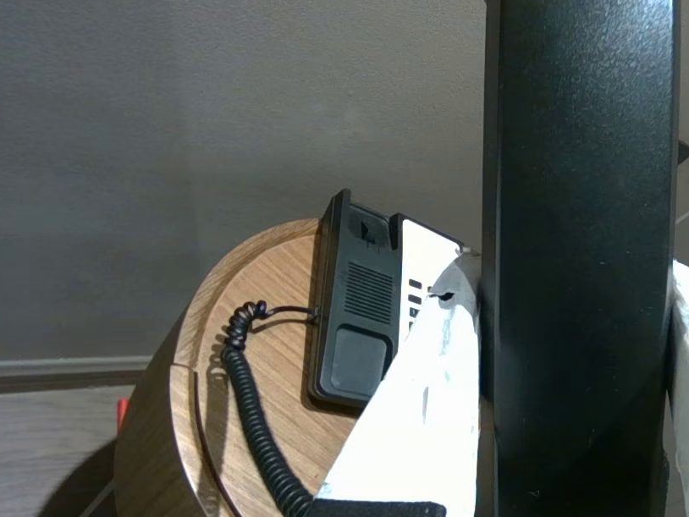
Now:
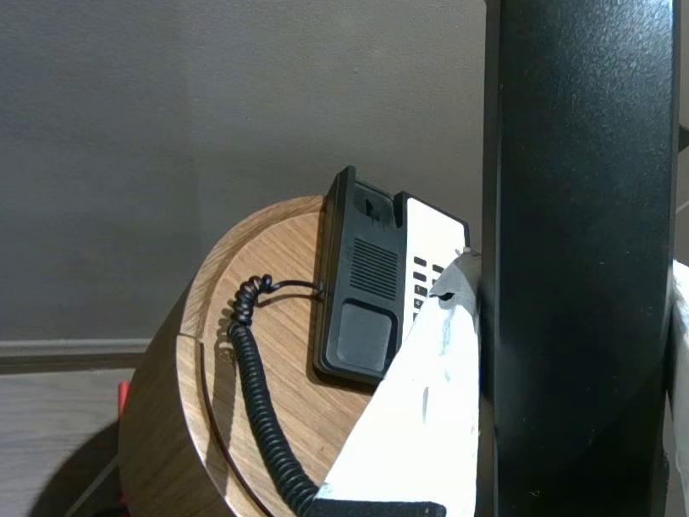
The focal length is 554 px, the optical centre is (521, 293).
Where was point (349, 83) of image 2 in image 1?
[344, 106]
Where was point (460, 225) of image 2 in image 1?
[456, 245]
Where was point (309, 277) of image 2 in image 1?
[304, 302]
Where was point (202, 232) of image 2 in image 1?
[200, 252]
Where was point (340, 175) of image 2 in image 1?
[335, 198]
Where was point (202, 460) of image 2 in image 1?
[195, 492]
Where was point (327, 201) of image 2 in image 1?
[322, 224]
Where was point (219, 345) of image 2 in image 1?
[212, 371]
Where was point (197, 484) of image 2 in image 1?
[190, 515]
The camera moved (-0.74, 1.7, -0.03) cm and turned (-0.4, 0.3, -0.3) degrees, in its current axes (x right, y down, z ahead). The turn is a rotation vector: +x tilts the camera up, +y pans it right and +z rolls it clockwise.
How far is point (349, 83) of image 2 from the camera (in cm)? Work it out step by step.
In image 1: (344, 106)
Lens distortion: small
Corrected for the turn = (344, 106) rotated by (0.4, -0.3, 0.3) degrees = (341, 100)
Parallax in y = 100 − 83 = 17 px
Pixels from centre = 100 − 293 = -193 px
Depth = (focal length × move down − pixels from centre × move ahead) / parallax = (554 × 1.7 − (-193) × (-0.03)) / 17 = (941.8 − 5.79) / 17 = 936.01 / 17 = 55.1 cm
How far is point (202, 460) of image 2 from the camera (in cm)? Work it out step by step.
In image 1: (195, 492)
Lens distortion: small
Corrected for the turn = (195, 492) rotated by (0.4, -0.3, 0.3) degrees = (191, 487)
Parallax in y = 487 − 460 = 27 px
Pixels from centre = 487 − 293 = 194 px
Depth = (focal length × move down − pixels from centre × move ahead) / parallax = (554 × 1.7 − 194 × (-0.03)) / 27 = (941.8 − (-5.82)) / 27 = 947.62 / 27 = 35.1 cm
